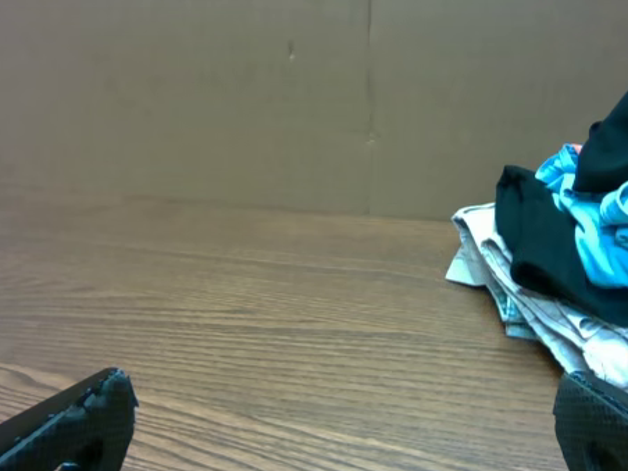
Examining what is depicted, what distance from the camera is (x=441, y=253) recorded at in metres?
0.536

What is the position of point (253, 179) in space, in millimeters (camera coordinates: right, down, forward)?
(-88, -83, 677)

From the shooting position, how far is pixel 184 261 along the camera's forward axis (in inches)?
21.76

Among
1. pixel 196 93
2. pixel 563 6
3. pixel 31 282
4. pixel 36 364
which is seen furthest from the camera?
pixel 196 93

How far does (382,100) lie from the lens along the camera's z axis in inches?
22.19

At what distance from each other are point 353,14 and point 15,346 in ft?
1.608

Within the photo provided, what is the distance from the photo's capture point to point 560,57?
0.483 meters

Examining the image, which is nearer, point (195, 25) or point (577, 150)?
point (577, 150)

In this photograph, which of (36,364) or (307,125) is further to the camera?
(307,125)

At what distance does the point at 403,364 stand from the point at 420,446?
79 millimetres

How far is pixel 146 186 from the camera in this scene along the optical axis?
29.28 inches

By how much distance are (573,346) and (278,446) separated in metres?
0.227

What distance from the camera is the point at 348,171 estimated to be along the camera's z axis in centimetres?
62.5

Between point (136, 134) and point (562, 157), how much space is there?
586mm

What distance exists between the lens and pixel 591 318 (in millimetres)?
323

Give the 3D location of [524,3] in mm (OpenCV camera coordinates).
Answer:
(229, -252, 469)

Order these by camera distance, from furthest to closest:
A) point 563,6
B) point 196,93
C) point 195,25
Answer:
1. point 196,93
2. point 195,25
3. point 563,6

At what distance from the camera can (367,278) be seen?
496mm

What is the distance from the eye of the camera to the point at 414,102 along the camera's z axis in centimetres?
55.3

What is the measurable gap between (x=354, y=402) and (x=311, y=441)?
46 mm

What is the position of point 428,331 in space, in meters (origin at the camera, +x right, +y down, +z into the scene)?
(0.105, 0.088, 0.407)

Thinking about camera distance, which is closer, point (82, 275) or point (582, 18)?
point (582, 18)

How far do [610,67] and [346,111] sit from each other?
1.011 ft
